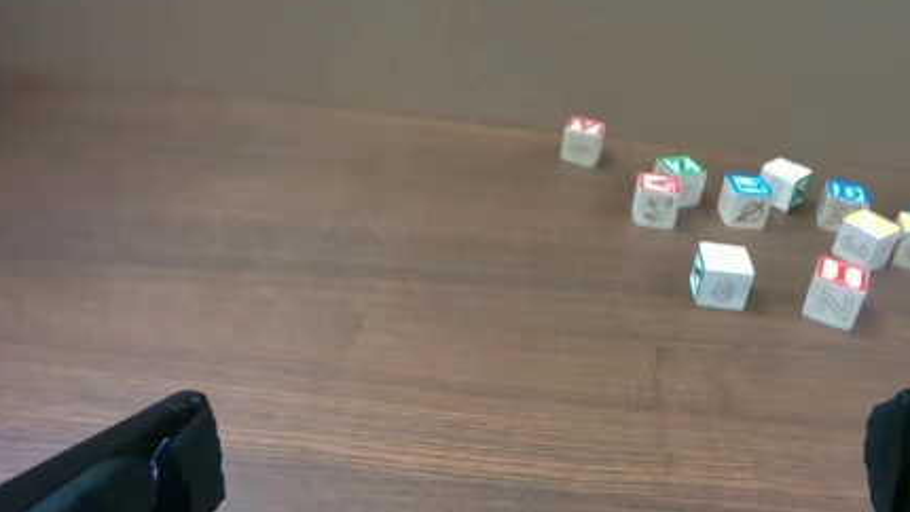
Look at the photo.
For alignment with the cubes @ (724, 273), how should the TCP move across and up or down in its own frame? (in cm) The gripper should go 10.1 centimeters to the right and 15.7 centimeters down.
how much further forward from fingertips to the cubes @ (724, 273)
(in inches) 10.9 inches or so.
